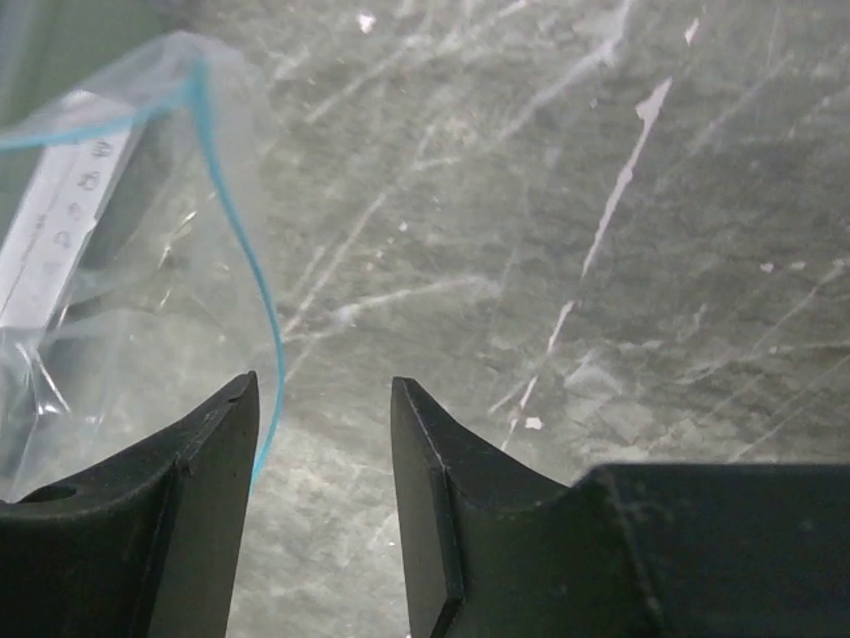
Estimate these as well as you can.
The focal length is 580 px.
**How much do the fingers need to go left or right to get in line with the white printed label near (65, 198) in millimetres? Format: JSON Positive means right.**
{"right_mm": -195}

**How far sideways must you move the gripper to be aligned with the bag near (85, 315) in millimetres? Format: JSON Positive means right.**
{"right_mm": -190}

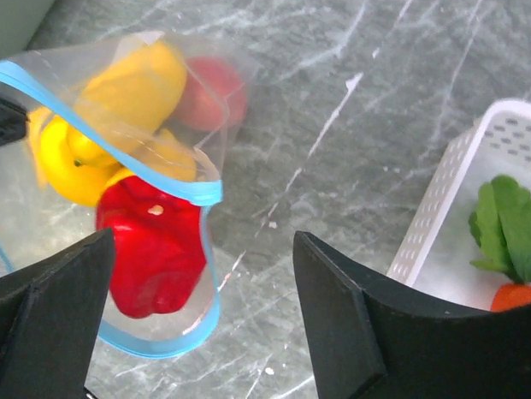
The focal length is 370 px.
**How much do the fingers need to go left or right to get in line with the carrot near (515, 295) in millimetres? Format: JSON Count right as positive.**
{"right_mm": 248}

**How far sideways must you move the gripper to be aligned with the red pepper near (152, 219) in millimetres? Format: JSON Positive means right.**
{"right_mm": -33}

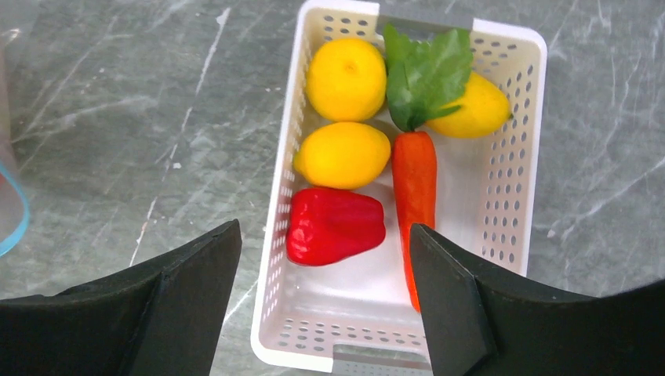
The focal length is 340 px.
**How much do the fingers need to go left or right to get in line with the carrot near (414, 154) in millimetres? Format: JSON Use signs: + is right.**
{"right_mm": 74}

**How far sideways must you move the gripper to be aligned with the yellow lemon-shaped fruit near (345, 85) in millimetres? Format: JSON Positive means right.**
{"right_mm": 11}

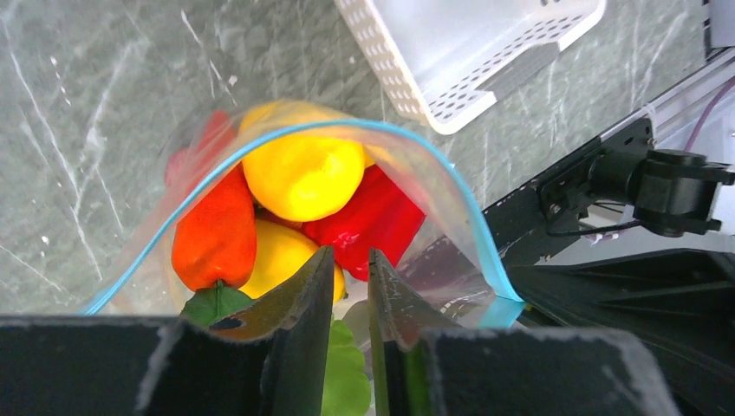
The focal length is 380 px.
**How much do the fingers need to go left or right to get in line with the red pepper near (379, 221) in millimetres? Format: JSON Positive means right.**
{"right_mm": 14}

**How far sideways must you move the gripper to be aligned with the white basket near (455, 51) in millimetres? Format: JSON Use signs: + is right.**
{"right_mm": 96}

